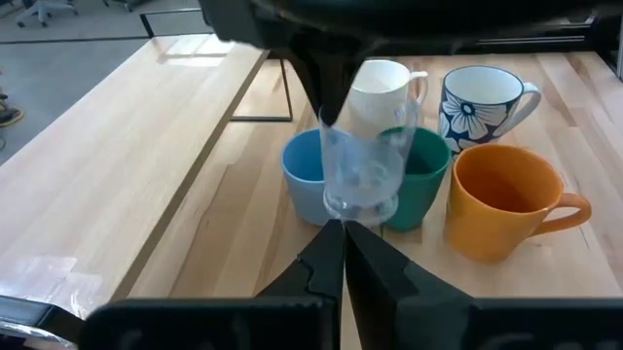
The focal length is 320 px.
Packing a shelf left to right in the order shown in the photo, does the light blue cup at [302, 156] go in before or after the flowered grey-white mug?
before
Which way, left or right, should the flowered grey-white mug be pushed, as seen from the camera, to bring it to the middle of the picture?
left
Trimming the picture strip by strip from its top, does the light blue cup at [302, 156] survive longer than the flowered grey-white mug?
yes
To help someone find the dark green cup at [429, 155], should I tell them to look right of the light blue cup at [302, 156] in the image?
yes
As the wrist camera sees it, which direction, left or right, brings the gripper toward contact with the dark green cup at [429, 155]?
right
